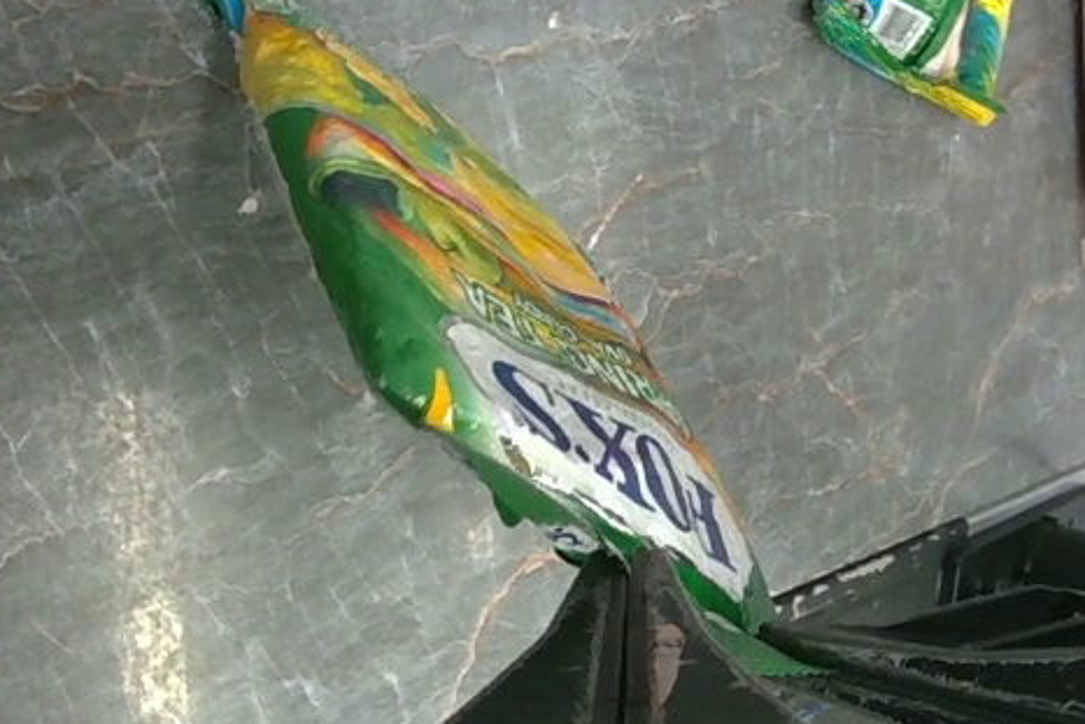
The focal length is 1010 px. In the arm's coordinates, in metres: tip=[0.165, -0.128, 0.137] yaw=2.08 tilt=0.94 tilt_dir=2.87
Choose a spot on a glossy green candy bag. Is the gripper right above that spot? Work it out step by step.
Glossy green candy bag: at (497, 348)
Where the gripper would land: (237, 408)
Error right in the picture ≈ 0.001 m
Error up in the picture ≈ 0.028 m
Picture right, in the arm's axes = (cos(yaw), sin(yaw)) = (cos(2.08), sin(2.08)) = (-0.487, 0.873)
Picture up, in the arm's axes = (-sin(yaw), cos(yaw)) = (-0.873, -0.487)
Move = error right × picture right + error up × picture up = 0.001 × (-0.487, 0.873) + 0.028 × (-0.873, -0.487) = (-0.025, -0.013) m
New position = tip + move = (0.165, -0.128) + (-0.025, -0.013) = (0.140, -0.141) m
Length of the move = √((-0.025)² + (-0.013)²) = 0.028 m
Lined up (within 0.02 m)? 0.028 ≥ 0.02, so no
